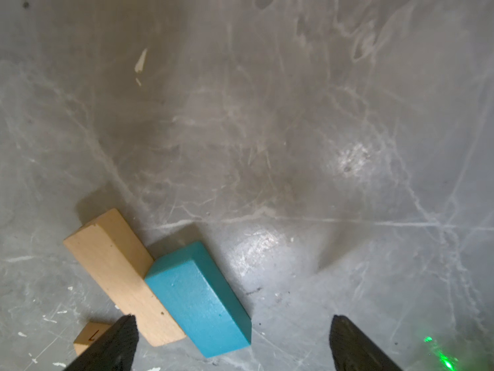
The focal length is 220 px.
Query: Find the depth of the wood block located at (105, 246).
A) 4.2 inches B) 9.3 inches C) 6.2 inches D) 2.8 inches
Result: A
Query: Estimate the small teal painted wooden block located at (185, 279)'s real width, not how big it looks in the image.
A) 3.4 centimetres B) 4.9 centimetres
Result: A
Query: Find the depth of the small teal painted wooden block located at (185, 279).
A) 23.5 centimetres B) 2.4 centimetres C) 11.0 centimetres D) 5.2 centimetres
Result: C
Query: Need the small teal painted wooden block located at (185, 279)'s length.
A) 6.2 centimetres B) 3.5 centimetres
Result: A
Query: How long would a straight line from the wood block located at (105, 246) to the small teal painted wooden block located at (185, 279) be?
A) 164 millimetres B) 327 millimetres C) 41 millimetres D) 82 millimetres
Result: C
